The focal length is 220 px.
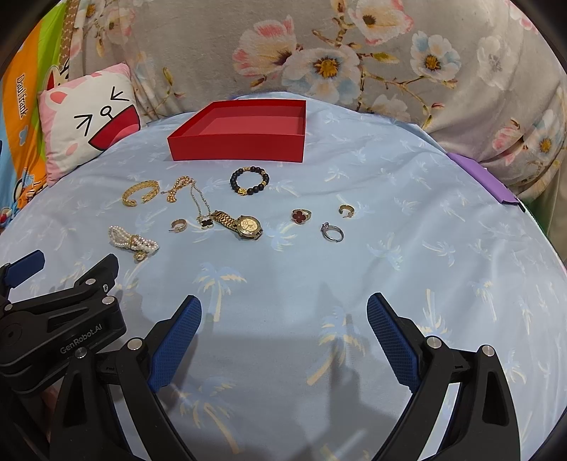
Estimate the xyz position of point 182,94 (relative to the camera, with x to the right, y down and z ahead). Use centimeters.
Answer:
(-32.2, -45.2, 53.0)

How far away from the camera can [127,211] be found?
23.5cm

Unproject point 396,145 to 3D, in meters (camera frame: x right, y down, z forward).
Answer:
(0.257, -0.215, 0.429)

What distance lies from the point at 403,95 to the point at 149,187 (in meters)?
0.671

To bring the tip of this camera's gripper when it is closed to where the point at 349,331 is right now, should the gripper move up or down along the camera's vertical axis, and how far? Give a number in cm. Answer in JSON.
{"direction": "down", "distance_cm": 3.0}

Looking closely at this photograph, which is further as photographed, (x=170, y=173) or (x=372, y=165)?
(x=372, y=165)

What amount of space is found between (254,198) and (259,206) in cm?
1.9

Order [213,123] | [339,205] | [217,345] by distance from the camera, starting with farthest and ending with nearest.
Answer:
[213,123] > [339,205] > [217,345]

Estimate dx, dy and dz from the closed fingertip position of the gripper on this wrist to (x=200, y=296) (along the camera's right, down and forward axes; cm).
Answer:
(-6.6, 0.9, 2.9)

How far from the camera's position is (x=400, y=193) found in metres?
0.294

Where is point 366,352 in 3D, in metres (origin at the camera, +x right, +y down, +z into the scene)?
(0.057, 0.079, 0.129)

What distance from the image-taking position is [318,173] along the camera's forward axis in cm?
31.9

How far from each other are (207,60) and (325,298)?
674mm

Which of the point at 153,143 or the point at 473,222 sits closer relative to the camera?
the point at 473,222

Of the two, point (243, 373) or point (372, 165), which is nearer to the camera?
point (243, 373)

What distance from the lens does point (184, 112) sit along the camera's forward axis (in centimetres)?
57.8

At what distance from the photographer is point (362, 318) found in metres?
0.149

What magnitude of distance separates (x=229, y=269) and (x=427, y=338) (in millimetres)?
153

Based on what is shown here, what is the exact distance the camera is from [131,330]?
0.128m

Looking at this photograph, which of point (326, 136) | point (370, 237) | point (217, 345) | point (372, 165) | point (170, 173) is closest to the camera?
point (217, 345)

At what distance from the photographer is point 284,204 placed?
0.830 feet

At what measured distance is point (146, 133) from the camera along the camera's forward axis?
46.1 centimetres

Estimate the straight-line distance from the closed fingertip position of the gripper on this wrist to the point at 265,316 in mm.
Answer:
32

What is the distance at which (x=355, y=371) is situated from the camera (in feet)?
0.394

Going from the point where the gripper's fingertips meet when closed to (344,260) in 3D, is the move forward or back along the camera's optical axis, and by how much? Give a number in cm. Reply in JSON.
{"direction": "forward", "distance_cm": 6.3}

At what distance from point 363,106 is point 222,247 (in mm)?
602

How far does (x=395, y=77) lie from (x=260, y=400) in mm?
713
